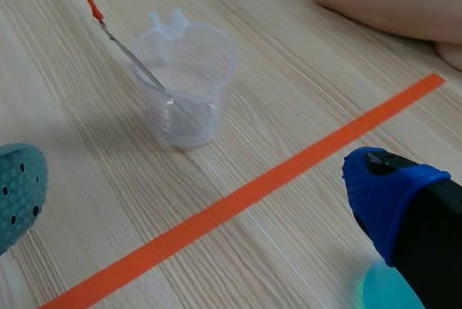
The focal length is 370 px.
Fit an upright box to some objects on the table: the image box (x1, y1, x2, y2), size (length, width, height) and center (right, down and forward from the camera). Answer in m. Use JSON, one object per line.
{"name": "clear plastic measuring cup", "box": [131, 9, 238, 147], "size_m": [0.113, 0.093, 0.083], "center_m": [-0.044, -0.069, 0.355]}

